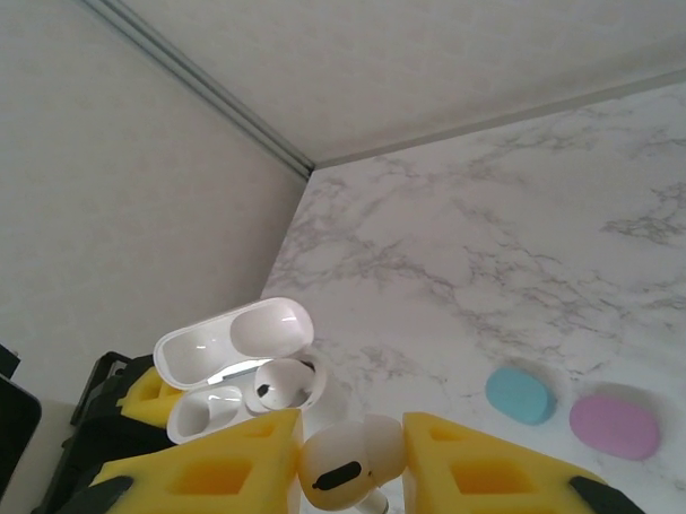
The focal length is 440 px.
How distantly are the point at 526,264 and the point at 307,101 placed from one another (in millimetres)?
460

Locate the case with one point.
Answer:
[232,376]

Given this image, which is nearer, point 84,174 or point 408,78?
point 408,78

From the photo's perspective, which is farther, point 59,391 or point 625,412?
point 59,391

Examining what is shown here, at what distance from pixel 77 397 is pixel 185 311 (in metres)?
0.202

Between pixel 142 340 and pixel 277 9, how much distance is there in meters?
0.538

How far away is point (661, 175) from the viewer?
1.360ft

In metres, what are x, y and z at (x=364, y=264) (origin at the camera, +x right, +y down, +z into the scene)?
(0.032, 0.012, 0.649)

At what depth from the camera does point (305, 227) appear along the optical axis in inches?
31.83

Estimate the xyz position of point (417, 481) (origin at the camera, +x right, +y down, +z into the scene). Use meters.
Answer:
(0.012, 0.037, 0.071)

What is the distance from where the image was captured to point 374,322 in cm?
58.3

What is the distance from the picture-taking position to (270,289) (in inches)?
31.19

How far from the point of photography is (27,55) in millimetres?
622

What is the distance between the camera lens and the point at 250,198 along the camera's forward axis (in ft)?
2.851

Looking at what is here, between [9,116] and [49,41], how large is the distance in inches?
5.05

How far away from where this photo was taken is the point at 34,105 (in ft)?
2.055

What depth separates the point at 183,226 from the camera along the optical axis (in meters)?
0.775

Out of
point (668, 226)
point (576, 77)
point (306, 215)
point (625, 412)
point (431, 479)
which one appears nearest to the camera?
point (431, 479)
